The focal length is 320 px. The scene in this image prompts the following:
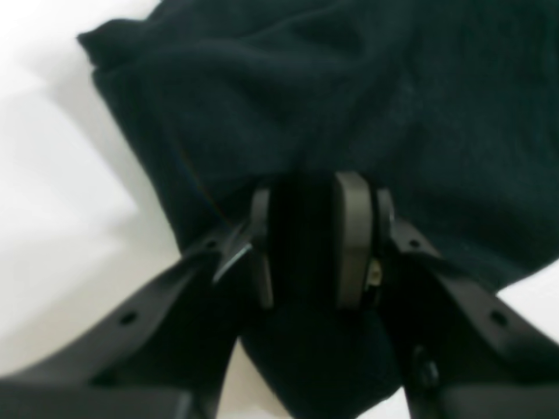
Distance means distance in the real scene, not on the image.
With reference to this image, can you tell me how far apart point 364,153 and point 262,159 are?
3.9cm

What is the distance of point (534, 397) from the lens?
3.7 centimetres

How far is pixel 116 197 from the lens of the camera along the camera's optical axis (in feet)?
0.372

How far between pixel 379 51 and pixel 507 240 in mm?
99

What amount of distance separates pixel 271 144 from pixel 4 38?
0.086m

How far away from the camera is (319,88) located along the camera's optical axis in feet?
0.367

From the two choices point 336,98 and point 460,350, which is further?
point 336,98

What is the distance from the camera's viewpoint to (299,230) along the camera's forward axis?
108 mm

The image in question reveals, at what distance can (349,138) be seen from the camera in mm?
117

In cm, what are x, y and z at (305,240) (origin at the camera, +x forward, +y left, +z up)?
(10.8, -0.9, -1.0)

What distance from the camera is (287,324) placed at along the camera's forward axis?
4.19 inches

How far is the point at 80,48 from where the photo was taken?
110 mm

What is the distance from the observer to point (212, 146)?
10.5cm

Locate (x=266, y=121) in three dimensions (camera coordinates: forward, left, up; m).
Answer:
(0.110, 0.004, 0.030)

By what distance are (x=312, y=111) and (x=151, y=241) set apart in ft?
0.237

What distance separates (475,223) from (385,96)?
0.067 m

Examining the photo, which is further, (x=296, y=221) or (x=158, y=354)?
(x=296, y=221)

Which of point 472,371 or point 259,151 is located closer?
point 472,371

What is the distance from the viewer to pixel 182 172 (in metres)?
0.104

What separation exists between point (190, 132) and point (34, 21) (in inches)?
2.30

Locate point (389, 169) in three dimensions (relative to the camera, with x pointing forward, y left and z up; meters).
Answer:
(0.121, -0.044, 0.016)
